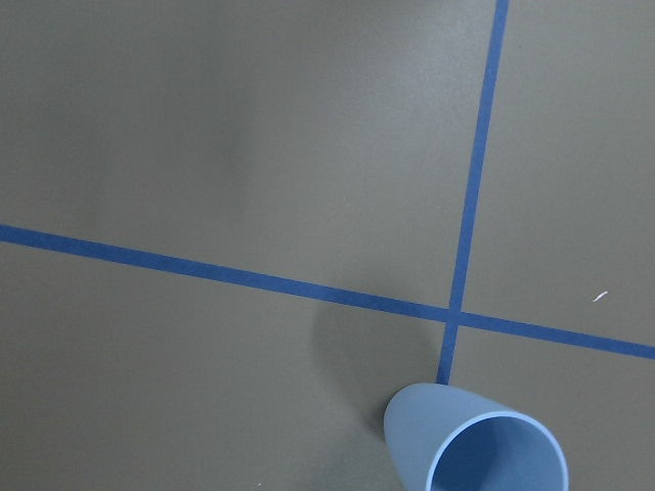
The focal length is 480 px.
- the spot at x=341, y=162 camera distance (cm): 33
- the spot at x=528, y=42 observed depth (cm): 36
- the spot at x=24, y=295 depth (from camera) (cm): 29
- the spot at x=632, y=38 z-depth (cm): 38
